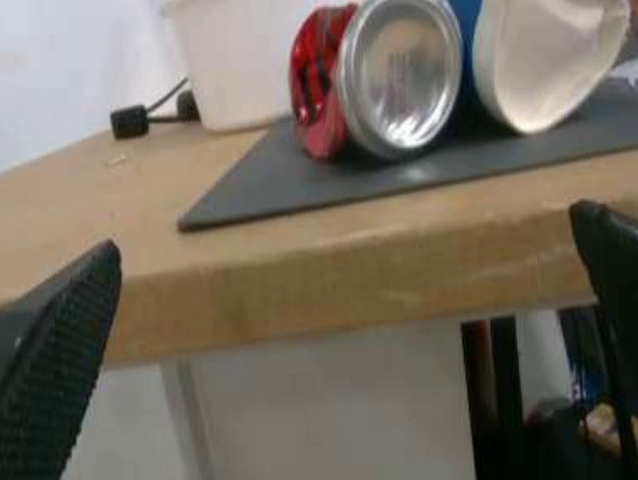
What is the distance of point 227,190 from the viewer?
253 millimetres

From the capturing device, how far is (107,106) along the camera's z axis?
0.850 m

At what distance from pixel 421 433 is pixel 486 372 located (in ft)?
0.971

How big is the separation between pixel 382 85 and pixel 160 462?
35.40 inches

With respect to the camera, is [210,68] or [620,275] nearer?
[620,275]

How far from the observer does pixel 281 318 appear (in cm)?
17.1

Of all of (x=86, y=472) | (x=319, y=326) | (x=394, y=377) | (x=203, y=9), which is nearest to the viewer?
(x=319, y=326)

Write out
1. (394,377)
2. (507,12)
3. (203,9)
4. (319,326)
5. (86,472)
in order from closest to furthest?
(319,326)
(507,12)
(203,9)
(394,377)
(86,472)

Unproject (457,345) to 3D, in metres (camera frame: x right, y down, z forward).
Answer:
(0.216, 0.123, 0.873)

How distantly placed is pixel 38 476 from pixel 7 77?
931mm

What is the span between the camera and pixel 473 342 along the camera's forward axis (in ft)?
3.730

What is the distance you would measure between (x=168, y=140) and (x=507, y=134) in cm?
36.9

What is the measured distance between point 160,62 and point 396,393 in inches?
21.42

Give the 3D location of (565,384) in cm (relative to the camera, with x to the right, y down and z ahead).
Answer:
(49.0, 21.4, 111.8)

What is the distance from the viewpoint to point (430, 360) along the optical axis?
2.895 feet

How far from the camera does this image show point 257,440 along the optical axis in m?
0.948

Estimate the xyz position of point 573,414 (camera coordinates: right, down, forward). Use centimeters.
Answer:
(54.6, 28.0, 121.0)

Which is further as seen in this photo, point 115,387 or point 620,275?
point 115,387

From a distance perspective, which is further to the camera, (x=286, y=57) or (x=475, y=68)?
(x=286, y=57)

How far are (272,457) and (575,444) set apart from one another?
0.627m

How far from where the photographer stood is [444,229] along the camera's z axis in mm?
160

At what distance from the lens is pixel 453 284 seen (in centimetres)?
16.2

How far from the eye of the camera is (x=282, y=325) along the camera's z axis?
0.563 ft
